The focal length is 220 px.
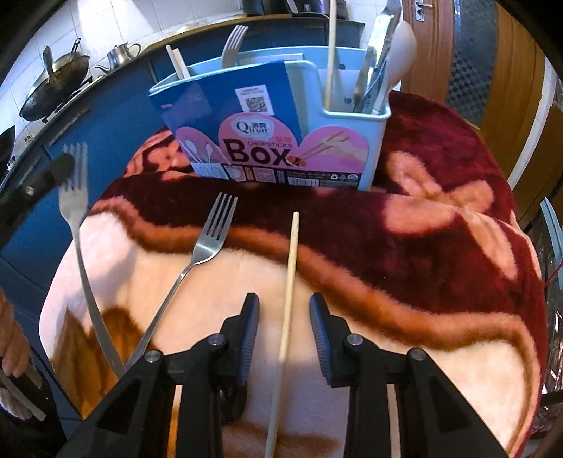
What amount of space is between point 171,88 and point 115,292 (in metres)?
0.175

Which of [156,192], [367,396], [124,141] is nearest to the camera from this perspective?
[367,396]

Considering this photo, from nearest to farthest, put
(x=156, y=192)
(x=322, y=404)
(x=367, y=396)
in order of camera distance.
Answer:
(x=367, y=396)
(x=322, y=404)
(x=156, y=192)

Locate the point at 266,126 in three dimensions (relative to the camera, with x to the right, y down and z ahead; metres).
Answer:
(-0.010, -0.079, 0.129)

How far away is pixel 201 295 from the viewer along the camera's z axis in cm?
13.7

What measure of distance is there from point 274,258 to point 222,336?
7.5 centimetres

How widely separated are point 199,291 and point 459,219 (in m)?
0.211

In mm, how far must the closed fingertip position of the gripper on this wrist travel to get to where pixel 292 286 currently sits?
12

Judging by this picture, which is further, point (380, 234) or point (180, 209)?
point (180, 209)

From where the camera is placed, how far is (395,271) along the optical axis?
0.126m

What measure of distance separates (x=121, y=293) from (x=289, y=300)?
146 millimetres

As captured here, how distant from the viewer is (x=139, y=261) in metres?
0.160

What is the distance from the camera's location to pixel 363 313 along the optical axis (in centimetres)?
11.6

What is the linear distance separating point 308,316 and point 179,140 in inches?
7.17

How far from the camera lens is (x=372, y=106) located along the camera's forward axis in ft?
0.422

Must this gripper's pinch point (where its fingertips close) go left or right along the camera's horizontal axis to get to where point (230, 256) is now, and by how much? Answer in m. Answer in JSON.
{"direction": "left", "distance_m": 0.037}

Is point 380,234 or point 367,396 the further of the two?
point 380,234

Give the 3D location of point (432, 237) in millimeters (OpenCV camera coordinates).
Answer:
(112, -5, 132)

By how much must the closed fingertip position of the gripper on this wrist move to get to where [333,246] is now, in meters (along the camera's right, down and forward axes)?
(0.034, -0.035, 0.013)

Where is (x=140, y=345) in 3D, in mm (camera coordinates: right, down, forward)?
(-103, 73, 120)

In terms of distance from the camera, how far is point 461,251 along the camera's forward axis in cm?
12.2

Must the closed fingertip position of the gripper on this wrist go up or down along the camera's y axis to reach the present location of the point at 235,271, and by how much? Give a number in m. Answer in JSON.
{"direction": "up", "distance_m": 0.018}

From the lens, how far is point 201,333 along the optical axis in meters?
0.122

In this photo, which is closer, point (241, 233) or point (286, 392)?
point (286, 392)

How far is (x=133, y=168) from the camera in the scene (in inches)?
11.37

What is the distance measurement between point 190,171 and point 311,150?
172mm

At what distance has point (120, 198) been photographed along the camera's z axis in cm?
22.4
